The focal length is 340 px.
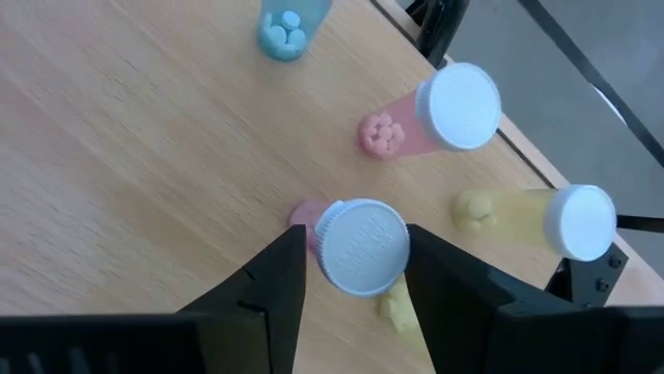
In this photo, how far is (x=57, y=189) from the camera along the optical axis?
4.85 inches

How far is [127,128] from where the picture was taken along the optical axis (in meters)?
0.130

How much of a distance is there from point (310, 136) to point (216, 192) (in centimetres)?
4.7

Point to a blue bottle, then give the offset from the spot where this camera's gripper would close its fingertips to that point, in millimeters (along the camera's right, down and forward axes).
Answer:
(285, 25), offset (-29, -84, 30)

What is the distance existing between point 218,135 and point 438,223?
11.2cm

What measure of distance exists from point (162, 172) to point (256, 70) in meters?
0.058

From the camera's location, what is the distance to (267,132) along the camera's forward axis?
0.145 m

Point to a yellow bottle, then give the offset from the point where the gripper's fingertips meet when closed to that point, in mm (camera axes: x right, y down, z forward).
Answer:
(540, 220), offset (65, -6, 11)

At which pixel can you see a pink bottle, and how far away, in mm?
(357,246), 90 mm

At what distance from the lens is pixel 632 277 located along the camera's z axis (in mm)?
269

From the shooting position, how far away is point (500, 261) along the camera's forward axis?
178 millimetres

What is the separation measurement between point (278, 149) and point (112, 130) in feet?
0.210

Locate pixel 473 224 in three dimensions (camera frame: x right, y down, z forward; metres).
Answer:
(0.070, 0.020, 0.164)

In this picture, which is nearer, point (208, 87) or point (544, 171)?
point (208, 87)

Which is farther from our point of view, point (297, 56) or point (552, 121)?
point (552, 121)

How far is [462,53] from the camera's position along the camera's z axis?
122.3 cm

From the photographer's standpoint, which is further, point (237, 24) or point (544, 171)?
point (544, 171)

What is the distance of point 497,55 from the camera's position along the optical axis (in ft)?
4.162

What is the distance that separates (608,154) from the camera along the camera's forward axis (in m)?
1.422

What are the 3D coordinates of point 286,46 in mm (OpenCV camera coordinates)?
(-18, -57, 140)
